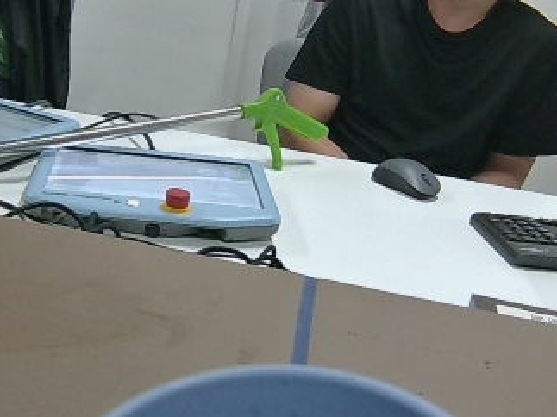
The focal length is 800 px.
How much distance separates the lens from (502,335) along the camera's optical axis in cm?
59.6

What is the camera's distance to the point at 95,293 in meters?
0.544

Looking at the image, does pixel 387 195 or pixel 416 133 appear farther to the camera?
pixel 416 133

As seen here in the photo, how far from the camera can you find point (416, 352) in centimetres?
55.2

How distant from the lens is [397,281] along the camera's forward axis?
901 mm

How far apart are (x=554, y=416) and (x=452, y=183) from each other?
0.799 meters

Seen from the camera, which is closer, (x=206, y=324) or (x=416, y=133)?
(x=206, y=324)

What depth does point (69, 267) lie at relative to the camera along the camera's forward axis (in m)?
0.572

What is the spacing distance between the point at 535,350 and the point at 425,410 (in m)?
0.425

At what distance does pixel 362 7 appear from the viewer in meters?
1.504

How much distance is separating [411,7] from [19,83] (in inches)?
31.07

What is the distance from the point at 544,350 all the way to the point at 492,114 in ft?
3.122

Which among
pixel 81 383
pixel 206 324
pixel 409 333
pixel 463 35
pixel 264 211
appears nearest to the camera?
pixel 81 383

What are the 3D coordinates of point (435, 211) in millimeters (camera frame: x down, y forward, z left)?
(3, 1144, -218)

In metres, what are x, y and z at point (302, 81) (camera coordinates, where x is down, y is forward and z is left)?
(-0.245, 1.540, -0.046)

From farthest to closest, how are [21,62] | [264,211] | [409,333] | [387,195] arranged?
1. [21,62]
2. [387,195]
3. [264,211]
4. [409,333]

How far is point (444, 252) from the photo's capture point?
1.004m

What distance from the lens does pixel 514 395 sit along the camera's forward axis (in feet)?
1.717

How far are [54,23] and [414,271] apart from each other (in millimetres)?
1048

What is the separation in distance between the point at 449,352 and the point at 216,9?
206.1 cm

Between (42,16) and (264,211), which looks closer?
(264,211)

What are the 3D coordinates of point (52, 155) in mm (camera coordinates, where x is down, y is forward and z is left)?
(-67, 1003, 290)

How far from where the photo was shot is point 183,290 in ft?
1.880
